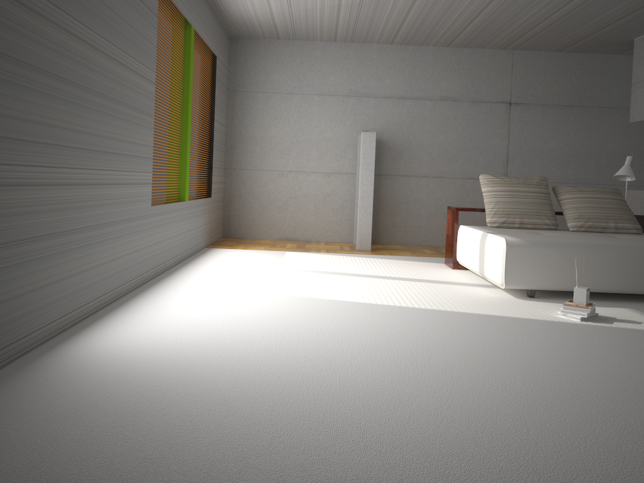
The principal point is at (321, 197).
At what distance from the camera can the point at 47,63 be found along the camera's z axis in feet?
9.62

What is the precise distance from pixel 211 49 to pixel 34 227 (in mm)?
4854

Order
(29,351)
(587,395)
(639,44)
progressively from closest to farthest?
1. (587,395)
2. (29,351)
3. (639,44)

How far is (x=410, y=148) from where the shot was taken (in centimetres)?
877

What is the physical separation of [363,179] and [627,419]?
5.65 m

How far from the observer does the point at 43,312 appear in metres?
3.00

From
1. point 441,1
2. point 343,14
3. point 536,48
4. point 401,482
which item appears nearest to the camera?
point 401,482

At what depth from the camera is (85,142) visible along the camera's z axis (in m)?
3.46

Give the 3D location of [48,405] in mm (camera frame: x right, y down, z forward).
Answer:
(-1098, 838, 2230)

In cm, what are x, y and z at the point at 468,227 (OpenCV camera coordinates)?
(158, 33, 600)

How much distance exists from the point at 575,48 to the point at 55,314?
26.7 feet

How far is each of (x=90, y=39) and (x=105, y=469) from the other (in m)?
2.61

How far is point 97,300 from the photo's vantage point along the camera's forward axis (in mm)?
3748

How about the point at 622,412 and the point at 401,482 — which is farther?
the point at 622,412

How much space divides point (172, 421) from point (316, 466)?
2.05 ft

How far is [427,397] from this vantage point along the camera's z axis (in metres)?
2.49

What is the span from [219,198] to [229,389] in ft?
19.6

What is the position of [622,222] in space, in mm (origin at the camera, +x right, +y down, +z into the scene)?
(3239, 273, 5996)

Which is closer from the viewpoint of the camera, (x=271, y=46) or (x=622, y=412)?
(x=622, y=412)

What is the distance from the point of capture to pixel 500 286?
16.2 feet

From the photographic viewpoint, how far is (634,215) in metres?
6.42

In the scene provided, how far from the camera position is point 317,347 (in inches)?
125

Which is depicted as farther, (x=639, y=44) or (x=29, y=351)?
(x=639, y=44)
